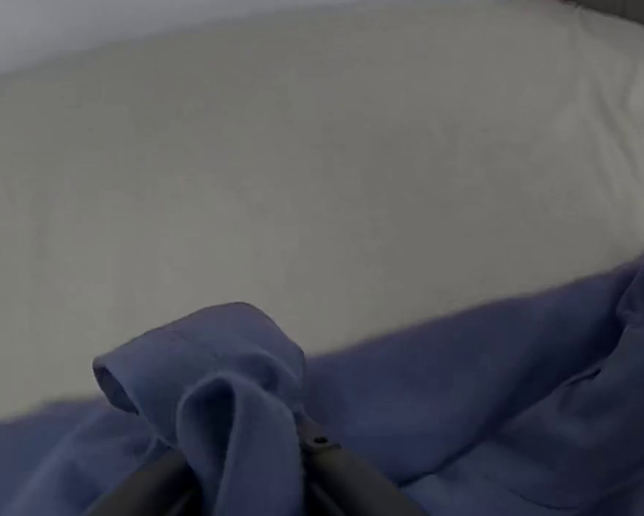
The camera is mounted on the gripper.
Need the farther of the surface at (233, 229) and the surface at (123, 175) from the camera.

The surface at (123, 175)

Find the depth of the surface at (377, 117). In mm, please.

379 millimeters

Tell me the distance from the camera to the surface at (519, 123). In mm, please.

375 millimeters

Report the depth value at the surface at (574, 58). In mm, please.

529 millimeters

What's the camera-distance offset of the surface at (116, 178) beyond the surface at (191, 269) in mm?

75 millimeters

